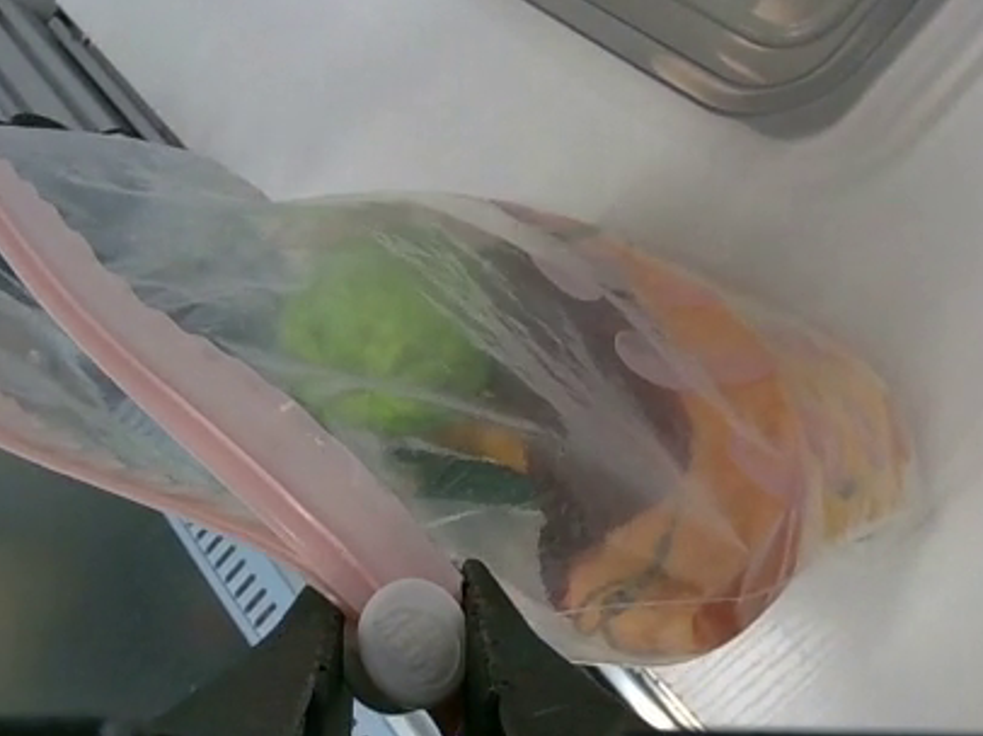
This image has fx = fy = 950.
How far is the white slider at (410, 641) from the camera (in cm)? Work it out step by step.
Actual span ~ 1.6 cm
Endpoints: (410, 579), (410, 710)
Span in the image = 710 - 579 = 131 px
Distance = focal length * actual span / span in the image = 950 * 1.6 / 131 = 11.6 cm
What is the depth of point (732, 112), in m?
0.433
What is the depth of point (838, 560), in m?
0.388
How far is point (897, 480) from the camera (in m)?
0.371
